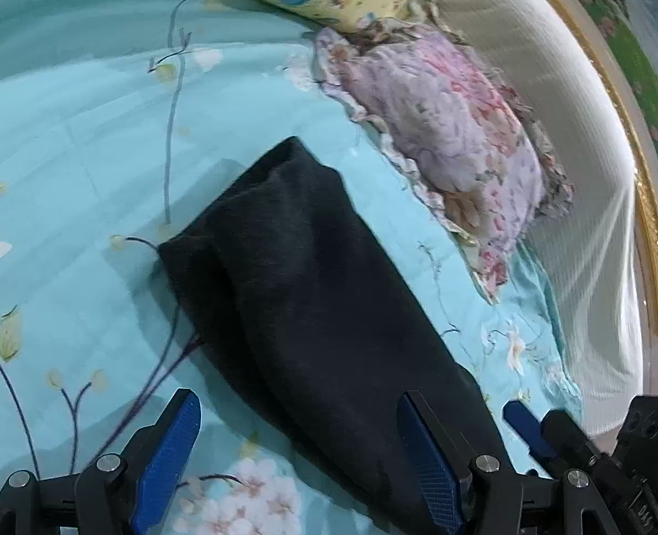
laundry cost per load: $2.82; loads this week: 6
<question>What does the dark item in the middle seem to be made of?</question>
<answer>It seems to be made of soft fabric.</answer>
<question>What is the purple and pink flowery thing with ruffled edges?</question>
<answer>a pillow or cushion</answer>
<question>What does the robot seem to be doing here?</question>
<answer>folding or handling a garment</answer>
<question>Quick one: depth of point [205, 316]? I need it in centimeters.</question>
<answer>14.1 centimetres</answer>
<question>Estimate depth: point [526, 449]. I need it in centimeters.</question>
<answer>45.0 centimetres</answer>
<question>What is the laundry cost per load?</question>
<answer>$2.82</answer>
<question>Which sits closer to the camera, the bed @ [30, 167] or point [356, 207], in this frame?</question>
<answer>The bed @ [30, 167]</answer>
